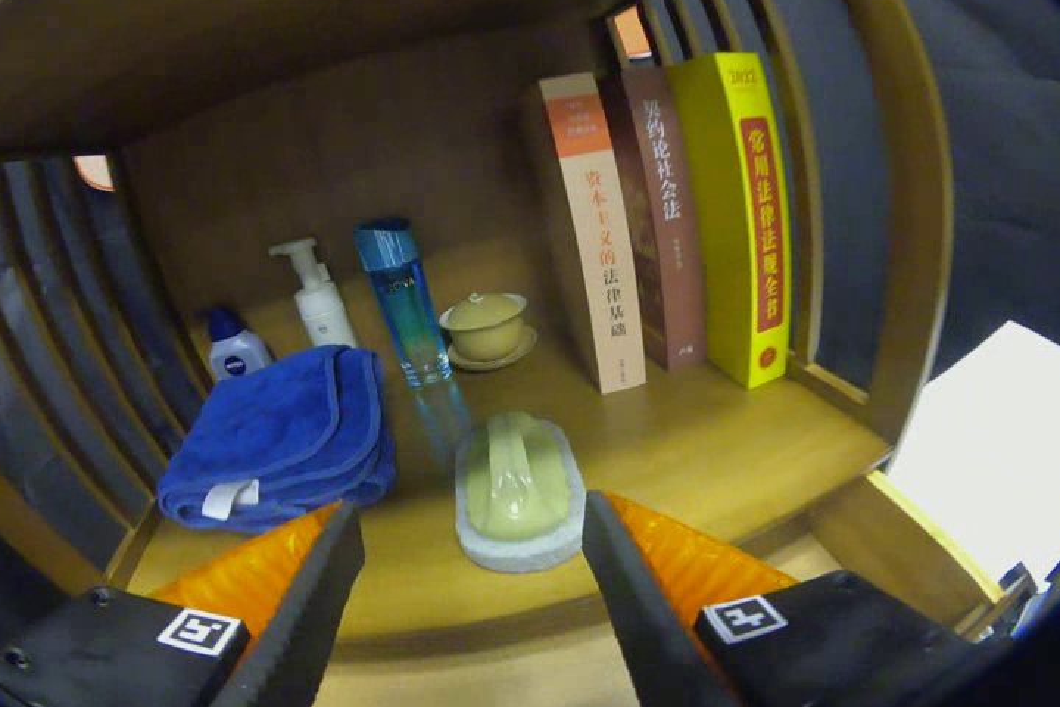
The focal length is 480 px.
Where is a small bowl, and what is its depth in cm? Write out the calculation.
Position in the image: (483, 318)
Edge pixels: (442, 327), (524, 327)
Size in the image = 524 − 442 = 82 px
Real size ≈ 7.9 cm
Depth = focal length × real size ÷ size in the image = 480 × 7.9 ÷ 82 = 46.2 cm
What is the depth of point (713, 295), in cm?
35.3
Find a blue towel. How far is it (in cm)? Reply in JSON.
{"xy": [287, 433], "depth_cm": 31.9}
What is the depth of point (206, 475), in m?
0.30
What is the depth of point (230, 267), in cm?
47.6
